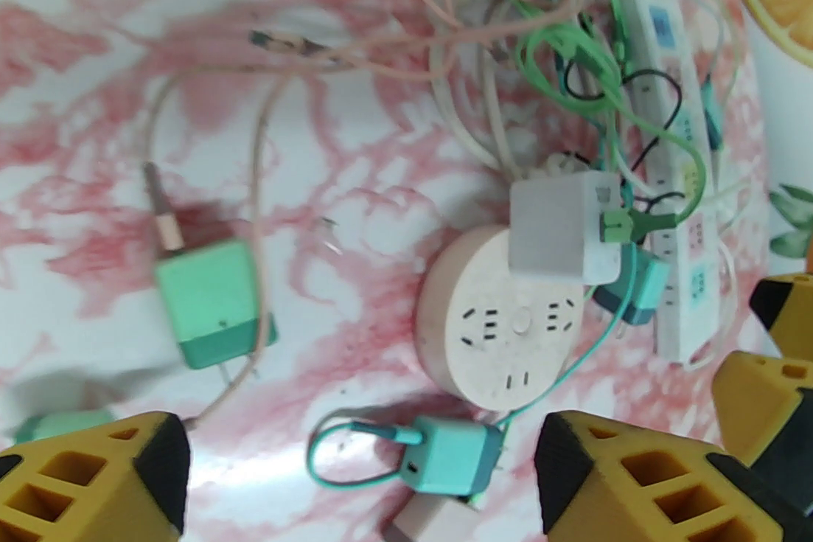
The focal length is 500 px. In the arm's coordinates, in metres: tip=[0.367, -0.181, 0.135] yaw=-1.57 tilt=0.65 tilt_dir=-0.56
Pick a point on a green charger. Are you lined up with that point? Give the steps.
Green charger: pixel (211, 304)
Where the gripper would land if lowered straight down: (233, 329)
Offset right in the picture ≈ -0.008 m
Offset up in the picture ≈ 0.010 m
Picture right, in the arm's axes = (cos(yaw), sin(yaw)) = (cos(-1.57), sin(-1.57)) = (0.001, -1.000)
Picture up, in the arm's axes = (-sin(yaw), cos(yaw)) = (1.000, 0.001)
Move = offset right * picture right + offset up * picture up = -0.008 * (0.001, -1.000) + 0.010 * (1.000, 0.001) = (0.010, 0.008) m
New position = tip + move = (0.367, -0.181) + (0.010, 0.008) = (0.377, -0.173) m
Length of the move = sqrt(0.010^2 + 0.008^2) = 0.013 m
Lined up (within 0.02 m)? 0.013 < 0.02, so yes
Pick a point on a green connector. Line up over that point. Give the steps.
Green connector: pixel (613, 226)
Where the gripper would land if lowered straight down: (233, 329)
Offset right in the picture ≈ 0.146 m
Offset up in the picture ≈ 0.039 m
Picture right, in the arm's axes = (cos(yaw), sin(yaw)) = (cos(-1.57), sin(-1.57)) = (0.001, -1.000)
Picture up, in the arm's axes = (-sin(yaw), cos(yaw)) = (1.000, 0.001)
Move = offset right * picture right + offset up * picture up = 0.146 * (0.001, -1.000) + 0.039 * (1.000, 0.001) = (0.039, -0.146) m
New position = tip + move = (0.367, -0.181) + (0.039, -0.146) = (0.406, -0.327) m
Length of the move = sqrt(0.039^2 + (-0.146)^2) = 0.151 m
Lined up before moving (within 0.02 m)? 0.151 >= 0.02, so no
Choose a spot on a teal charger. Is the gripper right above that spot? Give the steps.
Teal charger: pixel (451, 455)
Where the gripper would land if lowered straight down: (233, 329)
Offset right in the picture ≈ 0.107 m
Offset up in the picture ≈ -0.077 m
Picture right, in the arm's axes = (cos(yaw), sin(yaw)) = (cos(-1.57), sin(-1.57)) = (0.001, -1.000)
Picture up, in the arm's axes = (-sin(yaw), cos(yaw)) = (1.000, 0.001)
Move = offset right * picture right + offset up * picture up = 0.107 * (0.001, -1.000) + (-0.077) * (1.000, 0.001) = (-0.077, -0.107) m
New position = tip + move = (0.367, -0.181) + (-0.077, -0.107) = (0.290, -0.288) m
Length of the move = sqrt((-0.077)^2 + (-0.107)^2) = 0.132 m
Lined up (within 0.02 m)? 0.132 >= 0.02, so no
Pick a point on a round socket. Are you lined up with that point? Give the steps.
Round socket: pixel (492, 333)
Where the gripper would land if lowered straight down: (233, 329)
Offset right in the picture ≈ 0.126 m
Offset up in the picture ≈ -0.013 m
Picture right, in the arm's axes = (cos(yaw), sin(yaw)) = (cos(-1.57), sin(-1.57)) = (0.001, -1.000)
Picture up, in the arm's axes = (-sin(yaw), cos(yaw)) = (1.000, 0.001)
Move = offset right * picture right + offset up * picture up = 0.126 * (0.001, -1.000) + (-0.013) * (1.000, 0.001) = (-0.013, -0.126) m
New position = tip + move = (0.367, -0.181) + (-0.013, -0.126) = (0.354, -0.307) m
Length of the move = sqrt((-0.013)^2 + (-0.126)^2) = 0.127 m
Lined up (within 0.02 m)? 0.127 >= 0.02, so no
